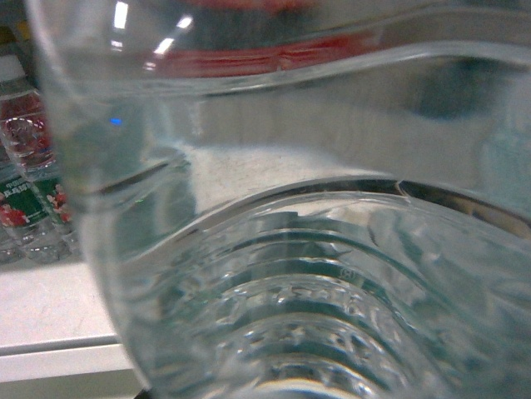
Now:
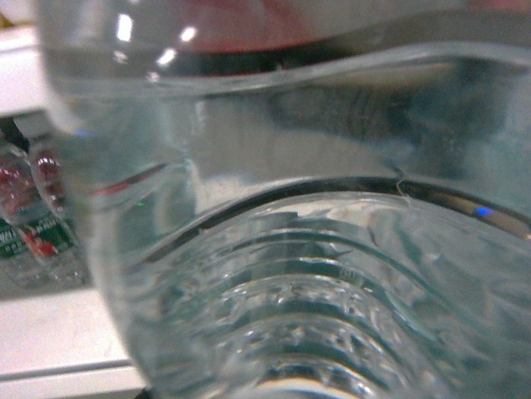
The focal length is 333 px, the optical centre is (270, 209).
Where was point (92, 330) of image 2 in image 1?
[63, 307]
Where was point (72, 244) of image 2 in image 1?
[46, 214]
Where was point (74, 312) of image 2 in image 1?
[45, 289]
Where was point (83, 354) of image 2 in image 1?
[50, 332]
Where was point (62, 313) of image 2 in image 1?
[32, 290]
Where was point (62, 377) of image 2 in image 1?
[24, 357]
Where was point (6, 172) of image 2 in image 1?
out of view
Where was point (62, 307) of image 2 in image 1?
[32, 284]
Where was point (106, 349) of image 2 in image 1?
[76, 326]
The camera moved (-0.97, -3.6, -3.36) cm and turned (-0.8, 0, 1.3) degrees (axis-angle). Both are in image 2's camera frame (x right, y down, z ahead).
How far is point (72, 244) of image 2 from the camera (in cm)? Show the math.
Match in image 1: (46, 214)
Lens distortion: small
Corrected for the turn = (46, 214) rotated by (0.8, 0, -1.3) degrees = (46, 214)
Disparity in y = 214 - 244 = -30 px
Pixels from centre = 214 - 209 = 5 px
Depth = (focal length * move down - pixels from centre * move ahead) / disparity = (333 * (-3.6) - 5 * (-3.36)) / (-30) = (-1198.8 - (-16.8)) / (-30) = -1182 / (-30) = 39.4 cm
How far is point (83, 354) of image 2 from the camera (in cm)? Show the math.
Match in image 1: (50, 332)
Lens distortion: small
Corrected for the turn = (50, 332) rotated by (0.8, 0, -1.3) degrees = (54, 332)
Disparity in x = 54 - 83 = -29 px
Pixels from centre = 54 - 270 = -216 px
Depth = (focal length * move right - pixels from centre * move ahead) / disparity = (333 * (-0.97) - (-216) * (-3.36)) / (-29) = (-323.01 - 725.76) / (-29) = -1048.77 / (-29) = 36.2 cm
